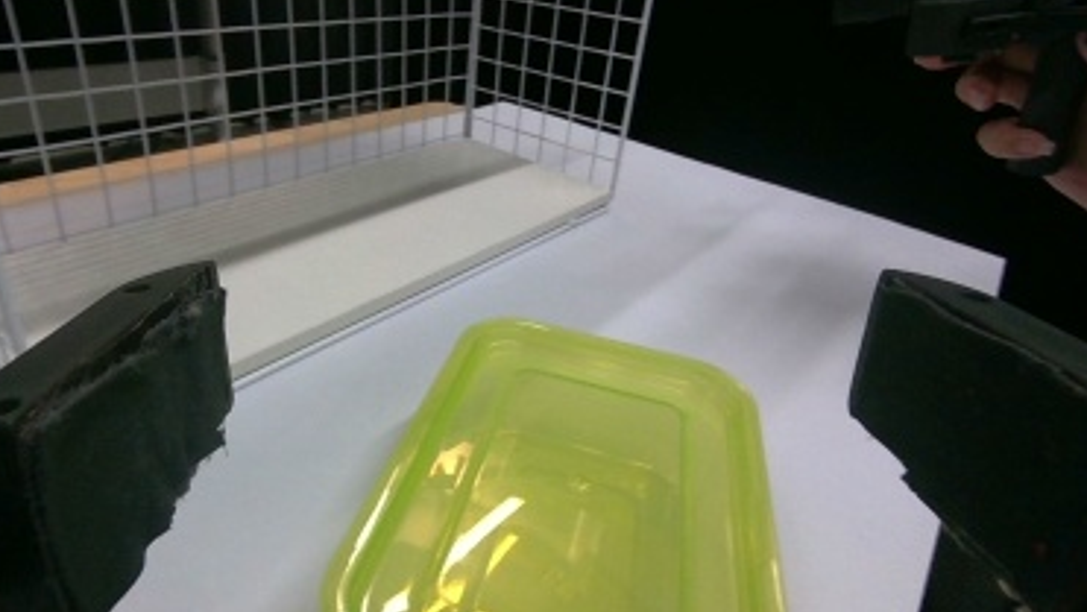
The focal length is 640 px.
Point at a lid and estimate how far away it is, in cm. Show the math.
Pixel: (564, 487)
Edges: (388, 468), (766, 468)
Apparent span = 766 - 388 = 378 px
Actual span: about 14.9 cm
Distance = focal length * actual span / apparent span = 640 * 14.9 / 378 = 25.2 cm
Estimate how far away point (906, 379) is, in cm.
7.8
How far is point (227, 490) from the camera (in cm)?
23.4
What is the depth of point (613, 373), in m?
0.309
